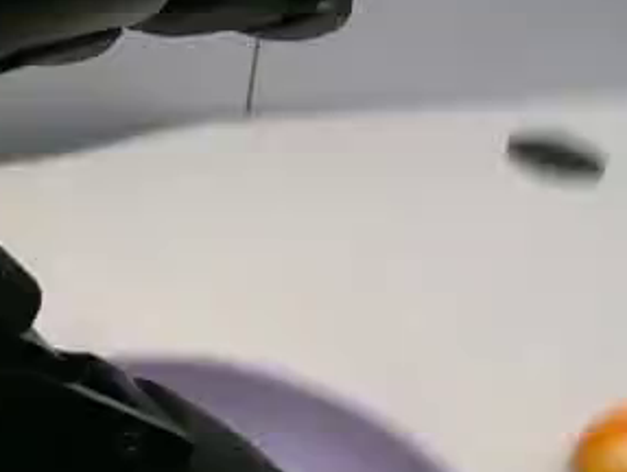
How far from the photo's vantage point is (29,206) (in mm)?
372

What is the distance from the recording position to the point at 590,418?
1.027 ft

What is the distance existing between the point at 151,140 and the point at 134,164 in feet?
0.07

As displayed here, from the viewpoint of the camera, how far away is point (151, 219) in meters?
0.38

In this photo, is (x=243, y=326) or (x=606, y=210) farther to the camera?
(x=606, y=210)

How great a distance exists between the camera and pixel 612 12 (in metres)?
0.47

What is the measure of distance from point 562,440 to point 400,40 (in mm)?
221

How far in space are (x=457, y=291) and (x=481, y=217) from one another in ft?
0.20

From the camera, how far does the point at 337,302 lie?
13.65 inches

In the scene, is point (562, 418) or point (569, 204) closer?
point (562, 418)

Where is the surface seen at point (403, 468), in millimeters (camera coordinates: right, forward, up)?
(25, 253, -67)

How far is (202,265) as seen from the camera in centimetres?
35.4

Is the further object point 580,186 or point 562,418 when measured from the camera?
point 580,186

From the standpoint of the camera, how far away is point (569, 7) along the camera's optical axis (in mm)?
460

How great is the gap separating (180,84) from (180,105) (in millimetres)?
13

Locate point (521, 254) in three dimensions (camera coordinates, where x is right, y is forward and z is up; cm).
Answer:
(8.8, 38.9, -0.8)

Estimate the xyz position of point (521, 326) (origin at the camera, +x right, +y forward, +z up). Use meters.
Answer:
(0.079, 0.349, -0.035)

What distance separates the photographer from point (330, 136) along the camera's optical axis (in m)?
0.45

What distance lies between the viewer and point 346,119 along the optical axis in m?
0.47

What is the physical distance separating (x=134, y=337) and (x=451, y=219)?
0.16m

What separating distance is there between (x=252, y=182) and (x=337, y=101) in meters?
0.07
